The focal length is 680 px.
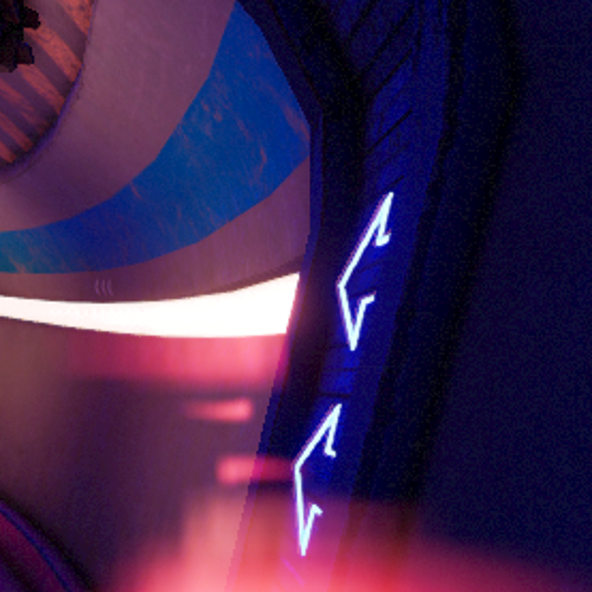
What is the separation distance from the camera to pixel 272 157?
8.37 metres

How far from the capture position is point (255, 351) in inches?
383

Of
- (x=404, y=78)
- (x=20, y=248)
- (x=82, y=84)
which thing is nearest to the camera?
(x=404, y=78)

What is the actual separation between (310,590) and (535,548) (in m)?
1.47

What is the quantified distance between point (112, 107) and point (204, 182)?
1.96 meters

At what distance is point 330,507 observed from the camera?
3399mm

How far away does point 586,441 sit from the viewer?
7.12 feet

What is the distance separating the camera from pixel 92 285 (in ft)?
63.6

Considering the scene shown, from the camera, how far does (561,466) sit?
88.3 inches

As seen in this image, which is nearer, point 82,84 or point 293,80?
point 293,80

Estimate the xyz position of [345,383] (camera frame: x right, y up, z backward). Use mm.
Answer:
(313, -615, -4560)

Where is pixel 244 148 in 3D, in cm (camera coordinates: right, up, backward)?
(-70, 175, -918)

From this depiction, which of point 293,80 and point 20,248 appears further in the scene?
point 20,248

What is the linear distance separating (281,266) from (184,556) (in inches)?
199

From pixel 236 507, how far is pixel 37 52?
8.73 metres

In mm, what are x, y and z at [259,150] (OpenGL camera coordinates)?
(-482, 1633, -8737)

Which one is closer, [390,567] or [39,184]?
[390,567]

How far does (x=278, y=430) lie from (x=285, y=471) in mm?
324

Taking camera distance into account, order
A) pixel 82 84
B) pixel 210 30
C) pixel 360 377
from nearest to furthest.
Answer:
1. pixel 360 377
2. pixel 210 30
3. pixel 82 84

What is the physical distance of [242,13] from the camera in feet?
23.5

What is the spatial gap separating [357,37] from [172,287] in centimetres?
954

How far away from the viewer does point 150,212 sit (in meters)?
14.2

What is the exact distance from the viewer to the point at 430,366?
331cm
